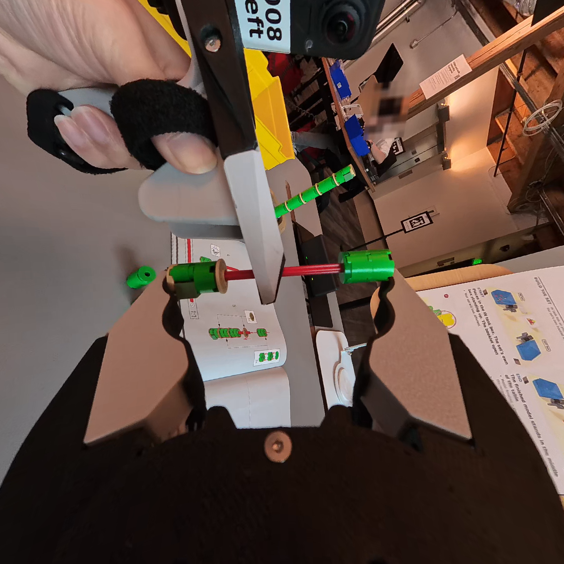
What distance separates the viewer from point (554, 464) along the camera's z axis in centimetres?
30.0

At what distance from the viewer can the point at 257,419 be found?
292 mm

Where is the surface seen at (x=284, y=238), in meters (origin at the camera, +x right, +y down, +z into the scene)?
(0.005, -0.093, 0.502)

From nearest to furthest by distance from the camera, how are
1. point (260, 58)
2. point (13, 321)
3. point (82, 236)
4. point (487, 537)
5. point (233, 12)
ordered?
point (487, 537) < point (233, 12) < point (13, 321) < point (82, 236) < point (260, 58)

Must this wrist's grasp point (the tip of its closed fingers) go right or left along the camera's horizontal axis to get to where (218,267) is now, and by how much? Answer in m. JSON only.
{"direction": "left", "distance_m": 0.029}

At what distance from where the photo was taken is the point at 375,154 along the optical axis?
7.579ft

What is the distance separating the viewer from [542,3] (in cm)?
205.4

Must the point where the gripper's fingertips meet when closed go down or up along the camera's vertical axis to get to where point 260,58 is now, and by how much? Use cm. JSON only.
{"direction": "up", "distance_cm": 39.1}

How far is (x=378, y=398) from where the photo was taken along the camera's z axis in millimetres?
67

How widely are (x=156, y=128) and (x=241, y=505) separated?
118 mm

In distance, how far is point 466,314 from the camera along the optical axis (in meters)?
0.380

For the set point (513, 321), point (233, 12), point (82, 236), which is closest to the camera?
point (233, 12)

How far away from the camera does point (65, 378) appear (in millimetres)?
167

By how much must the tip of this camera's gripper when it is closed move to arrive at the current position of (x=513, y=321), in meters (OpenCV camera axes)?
(0.352, 0.073, 0.206)

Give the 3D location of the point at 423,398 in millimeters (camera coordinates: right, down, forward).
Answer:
(38, 31, 63)

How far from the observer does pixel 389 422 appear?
0.211ft

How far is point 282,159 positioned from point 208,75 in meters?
0.334

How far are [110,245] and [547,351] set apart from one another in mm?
564

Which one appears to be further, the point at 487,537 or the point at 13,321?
the point at 13,321

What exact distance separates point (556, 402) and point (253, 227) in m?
0.475

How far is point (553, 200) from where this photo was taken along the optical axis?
463.1 centimetres

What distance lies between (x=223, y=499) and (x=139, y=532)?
1.4 cm

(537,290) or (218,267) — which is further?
(537,290)

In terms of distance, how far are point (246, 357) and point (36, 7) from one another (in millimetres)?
289

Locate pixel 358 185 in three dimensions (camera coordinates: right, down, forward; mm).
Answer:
(861, -1085, 2653)

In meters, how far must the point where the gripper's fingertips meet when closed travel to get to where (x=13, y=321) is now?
0.178

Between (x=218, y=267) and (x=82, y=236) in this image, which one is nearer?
(x=218, y=267)
